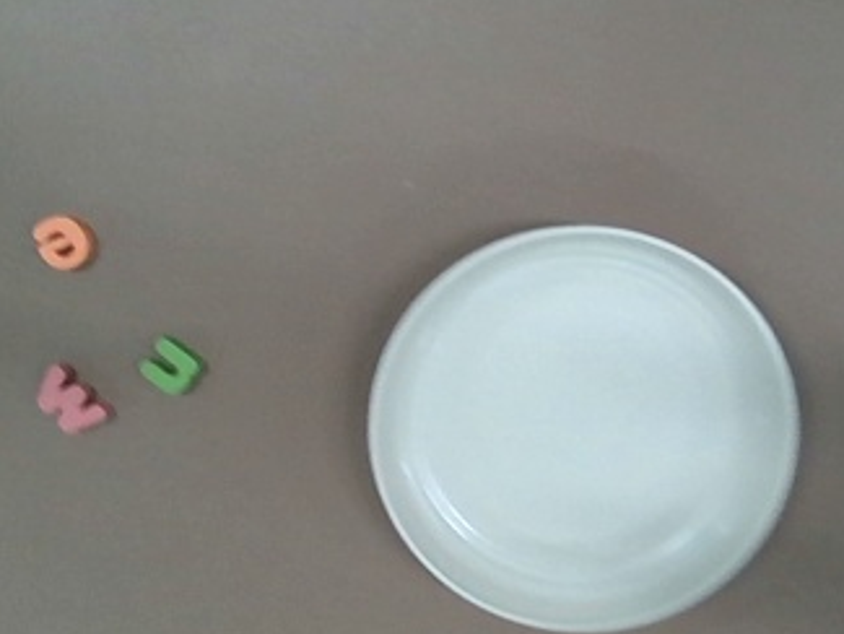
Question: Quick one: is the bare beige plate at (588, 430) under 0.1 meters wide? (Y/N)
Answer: N

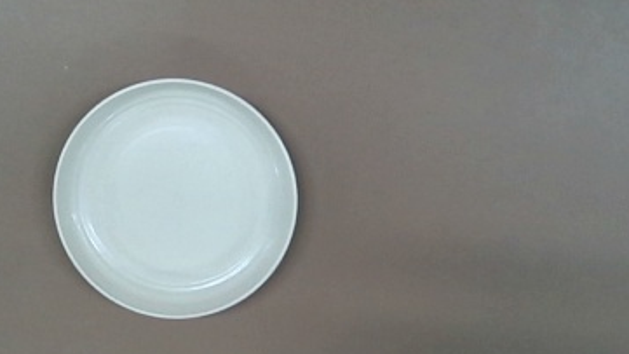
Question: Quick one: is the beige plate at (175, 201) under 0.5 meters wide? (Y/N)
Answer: Y

